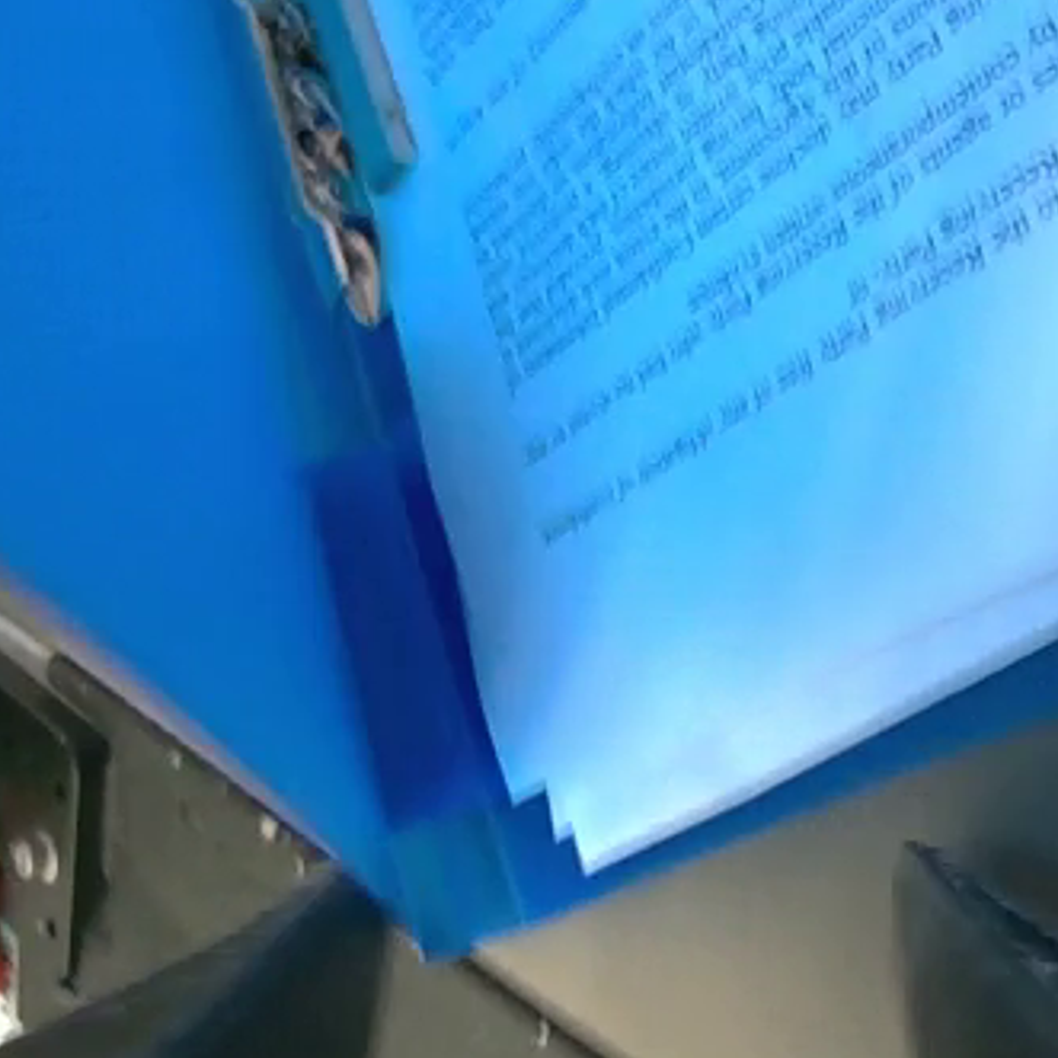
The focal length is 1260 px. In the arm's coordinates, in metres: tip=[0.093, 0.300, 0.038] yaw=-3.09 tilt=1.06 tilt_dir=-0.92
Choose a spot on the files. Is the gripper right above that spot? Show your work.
Files: pixel (998, 311)
Spot straight below the gripper: (789, 846)
Gap right in the picture ≈ 0.032 m
Gap up in the picture ≈ 0.064 m
Picture right, in the arm's axes = (cos(yaw), sin(yaw)) = (cos(-3.09), sin(-3.09)) = (-0.999, -0.052)
Picture up, in the arm's axes = (-sin(yaw), cos(yaw)) = (0.052, -0.999)
Move = gap right × picture right + gap up × picture up = 0.032 × (-0.999, -0.052) + 0.064 × (0.052, -0.999) = (-0.029, -0.066) m
Target = tip + move = (0.093, 0.300) + (-0.029, -0.066) = (0.064, 0.234) m
Distance to move = √((-0.029)² + (-0.066)²) = 0.072 m
Lined up (within 0.02 m)? 0.072 ≥ 0.02, so no
